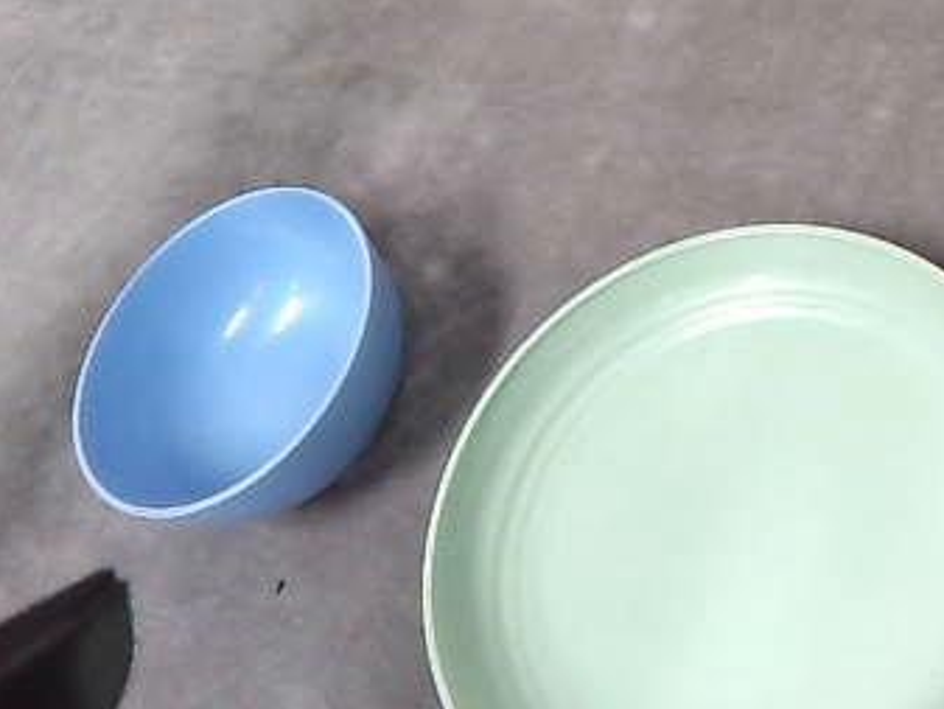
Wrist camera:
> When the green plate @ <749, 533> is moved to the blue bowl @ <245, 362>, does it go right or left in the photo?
left
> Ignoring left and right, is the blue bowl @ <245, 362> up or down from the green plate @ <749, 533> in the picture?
up
